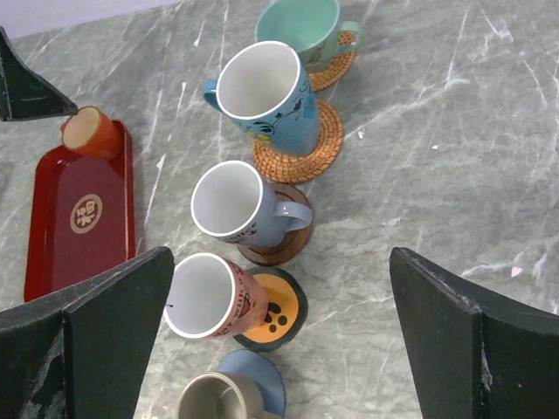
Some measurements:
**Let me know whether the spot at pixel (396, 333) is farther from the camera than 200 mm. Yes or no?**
Yes.

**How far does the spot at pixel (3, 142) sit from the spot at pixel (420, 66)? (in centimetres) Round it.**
The distance is about 68 cm.

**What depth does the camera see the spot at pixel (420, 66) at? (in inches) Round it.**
The depth is 16 in.

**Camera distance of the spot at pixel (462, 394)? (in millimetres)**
Estimated at 84 mm.

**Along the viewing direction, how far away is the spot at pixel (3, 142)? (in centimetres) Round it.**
Depth: 67 cm.

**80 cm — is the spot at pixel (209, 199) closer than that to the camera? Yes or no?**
Yes.

